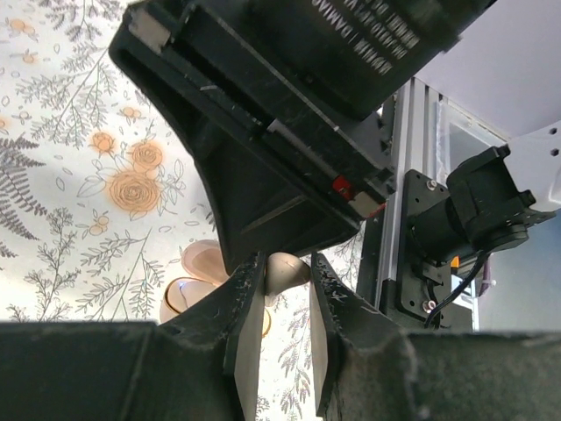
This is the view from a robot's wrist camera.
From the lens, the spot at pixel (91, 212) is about 314 millimeters away.
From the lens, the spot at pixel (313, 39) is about 106 millimeters away.
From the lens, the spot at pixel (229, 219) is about 163 millimeters away.
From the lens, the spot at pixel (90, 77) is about 373 millimeters away.
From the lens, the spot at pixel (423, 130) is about 567 millimeters away.
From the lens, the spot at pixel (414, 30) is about 101 millimeters away.
